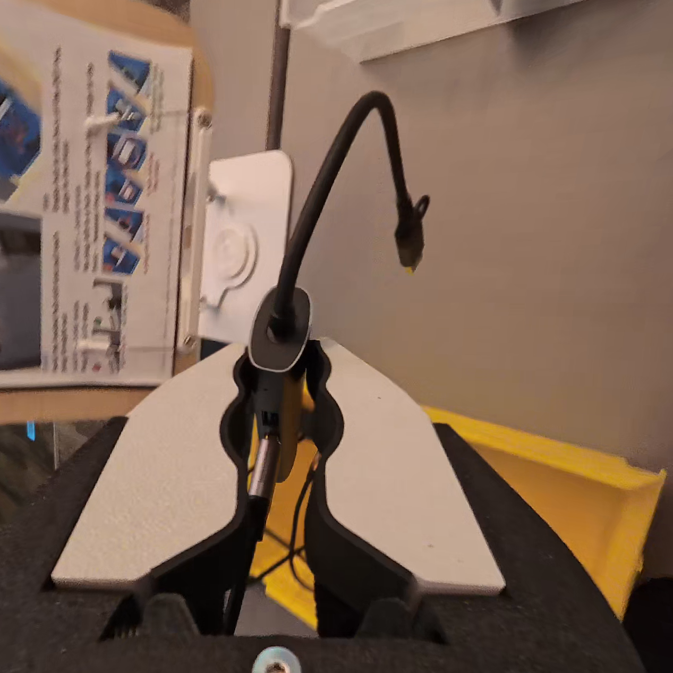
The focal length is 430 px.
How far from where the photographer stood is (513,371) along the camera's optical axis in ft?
1.24

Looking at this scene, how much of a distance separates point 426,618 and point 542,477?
1.138 ft

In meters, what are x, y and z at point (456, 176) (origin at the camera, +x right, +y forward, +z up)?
(0.100, 0.402, 0.135)

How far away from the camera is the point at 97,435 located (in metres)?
0.08

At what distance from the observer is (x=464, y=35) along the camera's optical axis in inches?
15.70

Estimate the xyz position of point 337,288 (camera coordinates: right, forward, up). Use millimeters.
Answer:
(-3, 469, 48)

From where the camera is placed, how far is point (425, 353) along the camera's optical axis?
1.368 ft

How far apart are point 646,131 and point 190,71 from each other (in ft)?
1.12

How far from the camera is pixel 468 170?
1.299 ft

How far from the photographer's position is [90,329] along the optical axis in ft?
1.15

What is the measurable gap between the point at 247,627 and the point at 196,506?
0.62 metres

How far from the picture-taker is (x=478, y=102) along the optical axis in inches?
15.44

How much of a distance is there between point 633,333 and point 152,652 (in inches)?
14.66

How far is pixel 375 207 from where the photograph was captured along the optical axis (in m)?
0.44

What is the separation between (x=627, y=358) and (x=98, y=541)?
369 millimetres

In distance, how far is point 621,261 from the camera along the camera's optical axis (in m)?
0.34

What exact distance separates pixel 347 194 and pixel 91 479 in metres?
0.43

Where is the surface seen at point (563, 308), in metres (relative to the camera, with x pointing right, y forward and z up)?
(0.171, 0.359, 0.018)
